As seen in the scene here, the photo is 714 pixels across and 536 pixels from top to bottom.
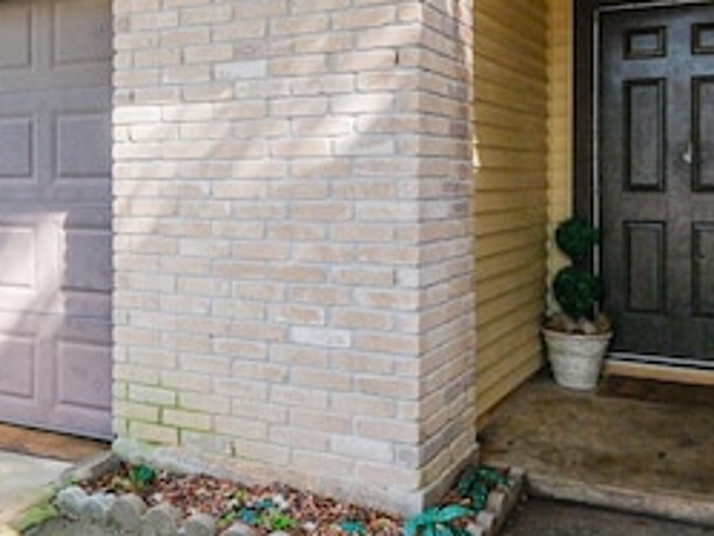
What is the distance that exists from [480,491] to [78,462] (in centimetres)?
179

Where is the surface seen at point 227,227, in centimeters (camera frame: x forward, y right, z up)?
(344, -53, 17)

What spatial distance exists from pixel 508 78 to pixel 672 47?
123 cm

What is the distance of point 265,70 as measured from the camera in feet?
10.8

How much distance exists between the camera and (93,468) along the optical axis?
12.0ft

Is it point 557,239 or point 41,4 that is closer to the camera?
point 41,4

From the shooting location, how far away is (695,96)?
5.09 meters

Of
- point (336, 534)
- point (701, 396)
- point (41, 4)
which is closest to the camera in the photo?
point (336, 534)

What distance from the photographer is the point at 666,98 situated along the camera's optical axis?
516 cm

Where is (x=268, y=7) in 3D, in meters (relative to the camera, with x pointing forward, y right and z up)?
(3.28, -0.35, 1.03)

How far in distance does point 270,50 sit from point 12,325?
7.06 feet

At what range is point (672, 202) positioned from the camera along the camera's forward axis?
5.21m

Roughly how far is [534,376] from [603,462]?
134cm

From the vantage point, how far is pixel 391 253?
316 centimetres

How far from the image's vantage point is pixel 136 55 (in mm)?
3560

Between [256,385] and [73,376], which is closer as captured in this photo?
[256,385]

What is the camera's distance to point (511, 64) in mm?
4573

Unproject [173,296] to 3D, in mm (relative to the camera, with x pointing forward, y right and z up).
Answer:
(3598, -782, -113)

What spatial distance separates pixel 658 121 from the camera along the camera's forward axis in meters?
5.19

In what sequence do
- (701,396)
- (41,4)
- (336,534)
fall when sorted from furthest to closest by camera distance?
(701,396)
(41,4)
(336,534)

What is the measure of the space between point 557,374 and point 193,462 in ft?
7.60

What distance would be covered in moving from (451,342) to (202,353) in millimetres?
1013

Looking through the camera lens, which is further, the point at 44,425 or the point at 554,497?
the point at 44,425
